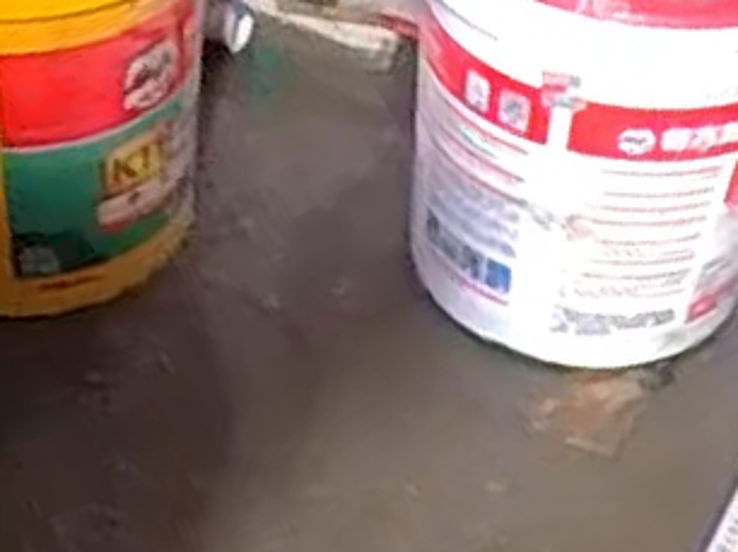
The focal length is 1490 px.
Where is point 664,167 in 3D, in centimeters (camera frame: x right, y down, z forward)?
(20.2, -7.4, 102.0)

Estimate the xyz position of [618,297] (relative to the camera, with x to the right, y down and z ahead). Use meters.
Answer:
(0.185, 0.016, 1.104)

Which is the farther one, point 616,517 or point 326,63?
point 326,63

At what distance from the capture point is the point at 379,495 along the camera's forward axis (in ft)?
3.528

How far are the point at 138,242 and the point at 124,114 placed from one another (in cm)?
12.6

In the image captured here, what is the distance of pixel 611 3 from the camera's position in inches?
36.63

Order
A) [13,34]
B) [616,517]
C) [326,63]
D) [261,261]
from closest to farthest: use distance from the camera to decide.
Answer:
[13,34], [616,517], [261,261], [326,63]

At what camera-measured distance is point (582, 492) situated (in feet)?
3.547

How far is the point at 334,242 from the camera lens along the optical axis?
1.252 metres

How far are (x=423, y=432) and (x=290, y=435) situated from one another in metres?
0.100

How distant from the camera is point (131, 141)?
1.061 meters

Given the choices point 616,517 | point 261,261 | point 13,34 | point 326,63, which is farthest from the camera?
point 326,63

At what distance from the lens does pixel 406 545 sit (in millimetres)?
1044

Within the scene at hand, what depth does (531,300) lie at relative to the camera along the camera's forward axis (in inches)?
44.04

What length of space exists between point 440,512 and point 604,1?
1.242 ft

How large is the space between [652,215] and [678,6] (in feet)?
0.584

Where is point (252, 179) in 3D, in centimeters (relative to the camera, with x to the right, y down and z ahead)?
(-10.2, -8.4, 129.6)

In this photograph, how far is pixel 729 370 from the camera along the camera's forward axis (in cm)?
117.2

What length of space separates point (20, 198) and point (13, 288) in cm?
8.7

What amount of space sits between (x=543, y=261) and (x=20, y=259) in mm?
386

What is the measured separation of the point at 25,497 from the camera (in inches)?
40.67

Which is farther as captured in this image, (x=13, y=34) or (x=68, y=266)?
(x=68, y=266)
